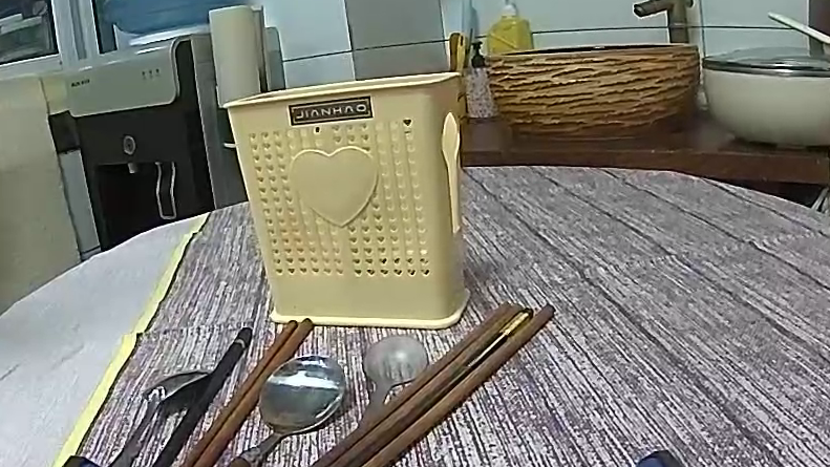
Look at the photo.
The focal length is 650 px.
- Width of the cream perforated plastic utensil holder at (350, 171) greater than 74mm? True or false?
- true
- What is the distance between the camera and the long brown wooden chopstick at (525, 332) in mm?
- 376mm
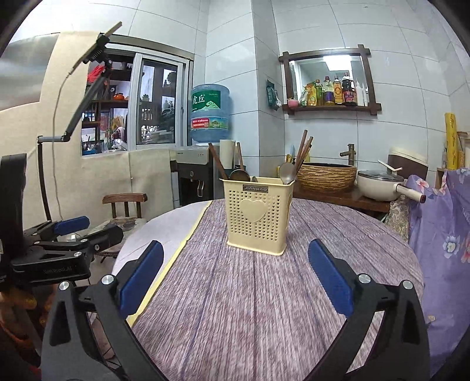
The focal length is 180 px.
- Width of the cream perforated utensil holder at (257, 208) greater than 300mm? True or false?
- false
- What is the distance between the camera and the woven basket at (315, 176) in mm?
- 883mm
